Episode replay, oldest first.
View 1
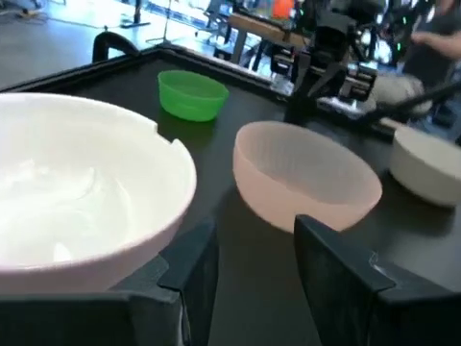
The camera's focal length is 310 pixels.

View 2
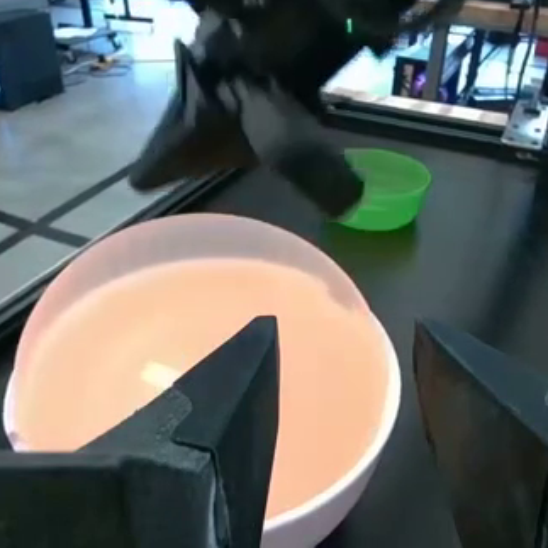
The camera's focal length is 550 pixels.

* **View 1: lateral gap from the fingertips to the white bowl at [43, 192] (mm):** left by 164
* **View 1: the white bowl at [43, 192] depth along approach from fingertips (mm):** 140
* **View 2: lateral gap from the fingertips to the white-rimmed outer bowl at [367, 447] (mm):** right by 21
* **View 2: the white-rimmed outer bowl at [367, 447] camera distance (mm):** 242
